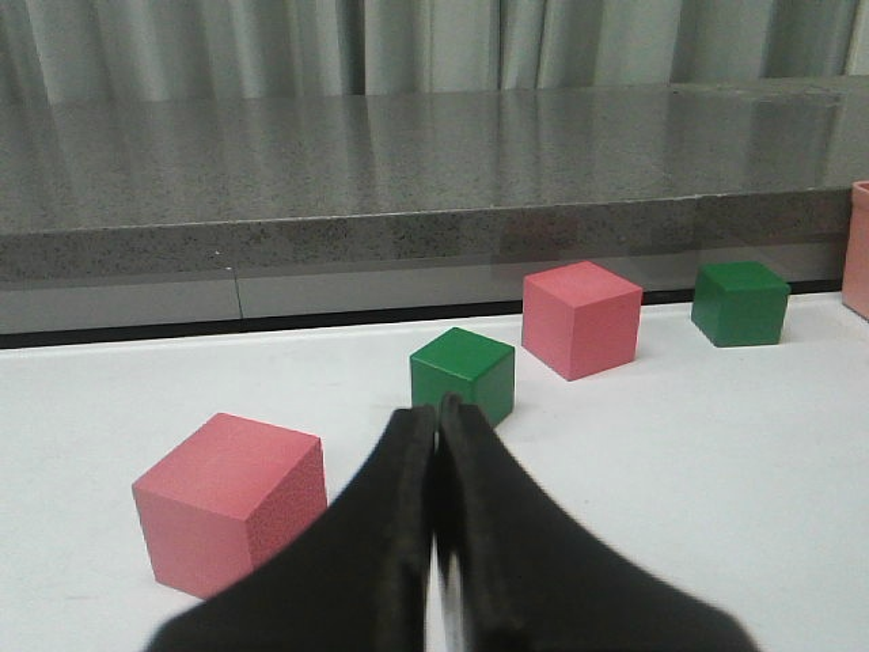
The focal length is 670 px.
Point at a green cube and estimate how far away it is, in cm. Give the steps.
Pixel: (740, 299)
Edge pixels: (740, 262), (740, 345)
Size in pixels = 345 - 262 = 83 px
True size: about 6.4 cm
Distance from the camera = focal length * true size / size in pixels = 670 * 6.4 / 83 = 51.7 cm
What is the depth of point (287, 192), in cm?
56.2
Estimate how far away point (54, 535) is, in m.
0.35
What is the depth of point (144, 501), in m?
0.30
